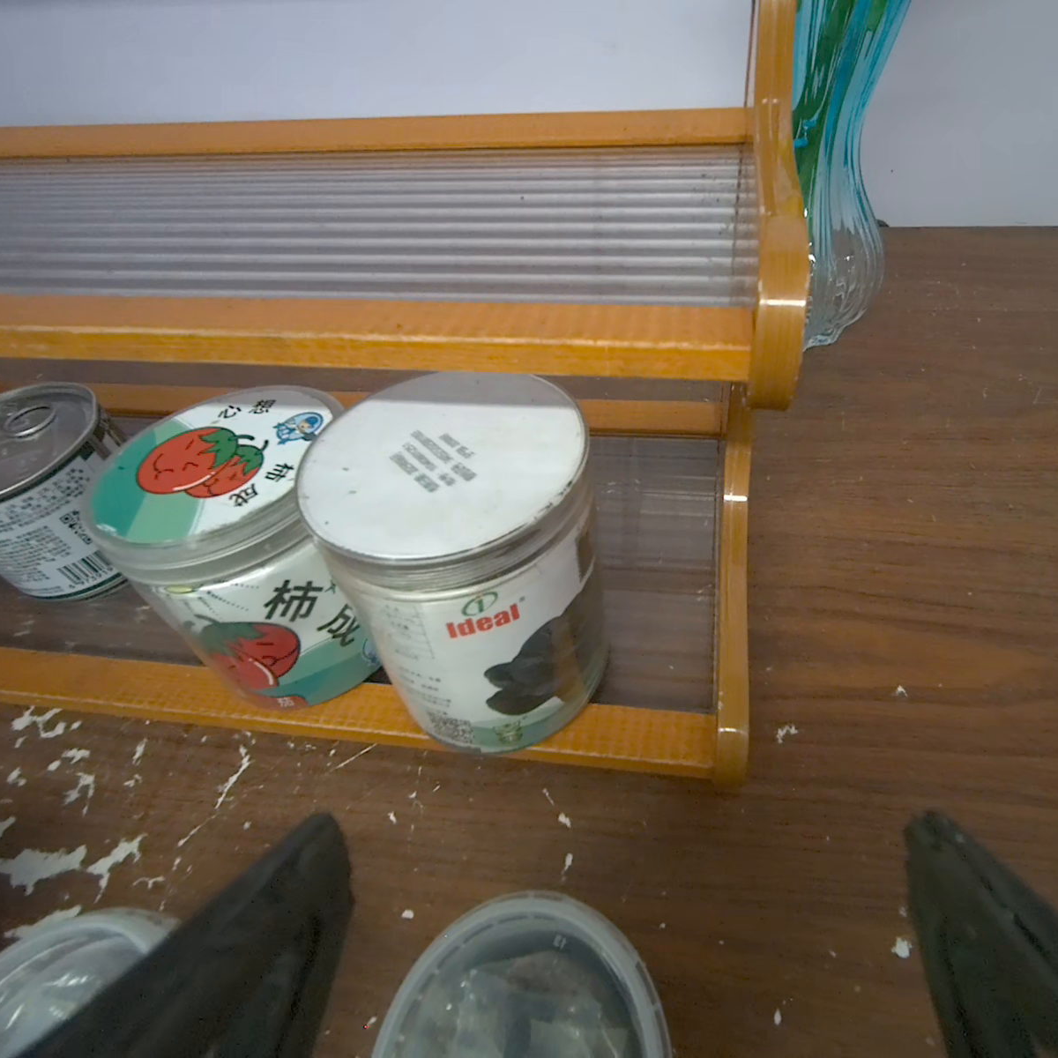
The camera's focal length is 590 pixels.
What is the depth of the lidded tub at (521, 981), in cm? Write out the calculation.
Physical size: about 5.9 cm
Edges: (407, 974), (649, 974)
Apparent size = 649 - 407 = 242 px
Depth = focal length * physical size / apparent size = 590 * 5.9 / 242 = 14.4 cm
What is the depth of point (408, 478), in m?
0.168
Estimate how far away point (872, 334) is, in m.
0.408
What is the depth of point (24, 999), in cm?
14.8
